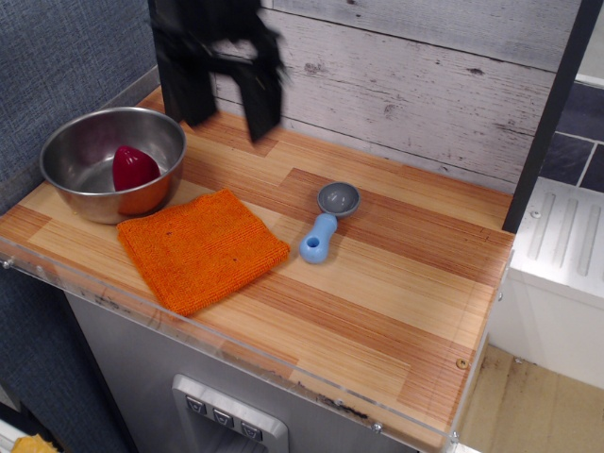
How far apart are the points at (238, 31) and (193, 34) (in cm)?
2.8
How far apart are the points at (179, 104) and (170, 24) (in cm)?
5.1
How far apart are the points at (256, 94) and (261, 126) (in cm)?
2.3
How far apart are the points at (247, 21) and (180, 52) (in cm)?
5.2
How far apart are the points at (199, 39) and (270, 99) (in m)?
0.05
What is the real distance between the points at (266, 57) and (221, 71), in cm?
3.9
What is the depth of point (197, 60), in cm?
36.2
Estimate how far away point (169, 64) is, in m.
0.37
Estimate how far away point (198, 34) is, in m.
0.34
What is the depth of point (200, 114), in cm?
39.2
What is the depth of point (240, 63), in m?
0.34
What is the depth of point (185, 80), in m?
0.37
